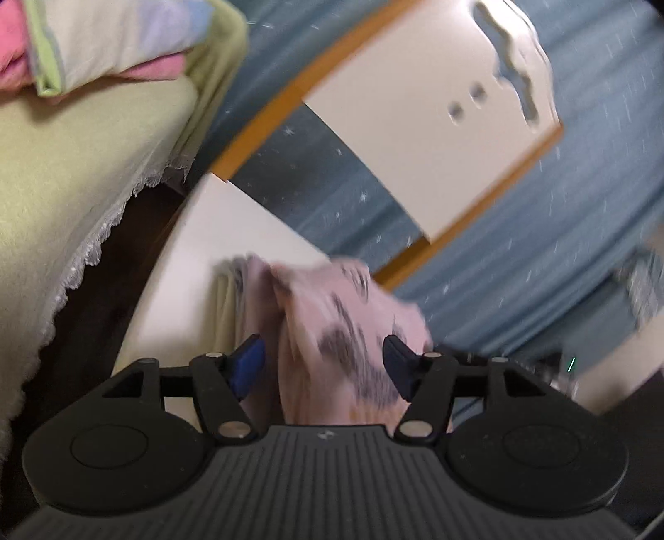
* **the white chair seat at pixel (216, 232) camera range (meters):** 0.283
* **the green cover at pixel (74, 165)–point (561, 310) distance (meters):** 1.975
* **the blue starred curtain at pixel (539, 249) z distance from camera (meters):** 1.111
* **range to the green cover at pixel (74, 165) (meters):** 0.185
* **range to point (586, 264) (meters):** 1.181
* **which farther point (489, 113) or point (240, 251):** point (489, 113)
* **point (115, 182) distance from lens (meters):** 0.297
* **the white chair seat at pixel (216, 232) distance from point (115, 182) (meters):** 0.163
